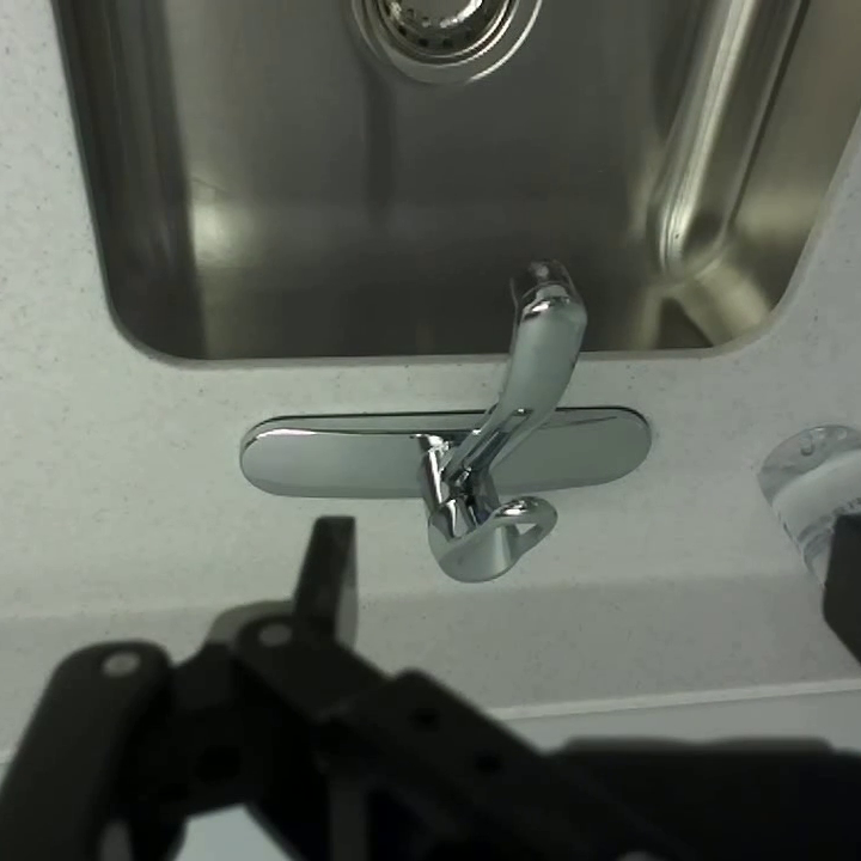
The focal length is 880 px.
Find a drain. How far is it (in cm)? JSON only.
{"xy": [445, 40], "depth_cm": 54.7}
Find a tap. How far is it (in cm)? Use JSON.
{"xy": [488, 530], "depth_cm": 44.9}
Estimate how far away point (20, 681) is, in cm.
56.1
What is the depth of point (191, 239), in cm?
57.9
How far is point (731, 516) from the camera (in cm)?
62.5
